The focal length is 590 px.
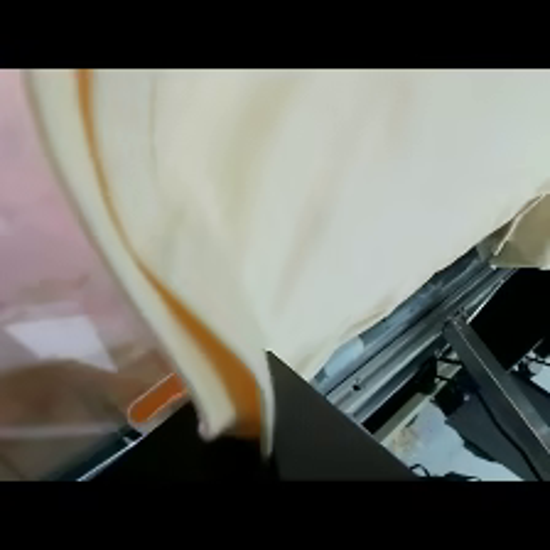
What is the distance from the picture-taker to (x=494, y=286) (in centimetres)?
62.4

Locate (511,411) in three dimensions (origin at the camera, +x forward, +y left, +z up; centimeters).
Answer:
(51.0, -22.1, -11.0)

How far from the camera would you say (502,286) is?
665 millimetres

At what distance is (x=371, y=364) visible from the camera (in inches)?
19.44

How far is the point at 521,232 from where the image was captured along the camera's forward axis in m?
0.503

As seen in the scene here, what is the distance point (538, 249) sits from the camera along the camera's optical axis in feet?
1.633

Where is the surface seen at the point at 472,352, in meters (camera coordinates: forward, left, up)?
(0.537, -0.197, -0.062)

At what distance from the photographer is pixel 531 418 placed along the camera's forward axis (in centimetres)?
50.6

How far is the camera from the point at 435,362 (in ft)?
2.261

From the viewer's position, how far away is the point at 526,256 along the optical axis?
1.669ft

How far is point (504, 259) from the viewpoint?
53.2cm
